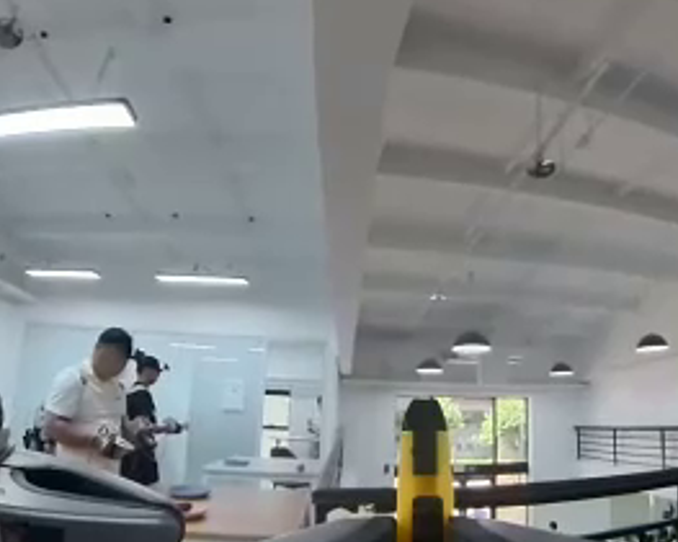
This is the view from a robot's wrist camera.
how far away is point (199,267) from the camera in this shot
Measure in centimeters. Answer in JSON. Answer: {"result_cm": 624.0}
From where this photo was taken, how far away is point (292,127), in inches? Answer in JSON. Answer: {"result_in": 139.4}
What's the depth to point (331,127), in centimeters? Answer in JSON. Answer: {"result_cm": 126.4}
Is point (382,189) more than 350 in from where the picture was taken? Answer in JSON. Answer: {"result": false}
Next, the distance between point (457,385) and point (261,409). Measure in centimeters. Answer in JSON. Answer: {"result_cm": 365.9}
